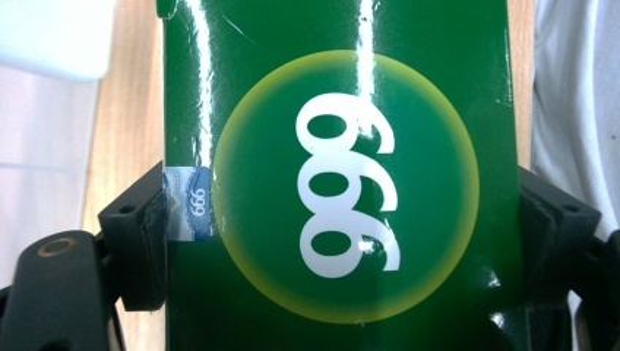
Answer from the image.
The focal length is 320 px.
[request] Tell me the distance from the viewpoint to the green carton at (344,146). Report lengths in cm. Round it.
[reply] 7 cm
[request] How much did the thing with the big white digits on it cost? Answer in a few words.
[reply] Can't tell its price from here
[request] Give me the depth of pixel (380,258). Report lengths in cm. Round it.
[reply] 7 cm
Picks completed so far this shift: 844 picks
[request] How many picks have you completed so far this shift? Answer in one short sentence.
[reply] I have completed 844 picks so far this shift.
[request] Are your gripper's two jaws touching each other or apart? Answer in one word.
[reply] Apart
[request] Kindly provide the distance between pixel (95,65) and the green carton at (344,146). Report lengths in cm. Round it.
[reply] 8 cm
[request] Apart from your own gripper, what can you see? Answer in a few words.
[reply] Green box, pale cloth, wooden surface, white object
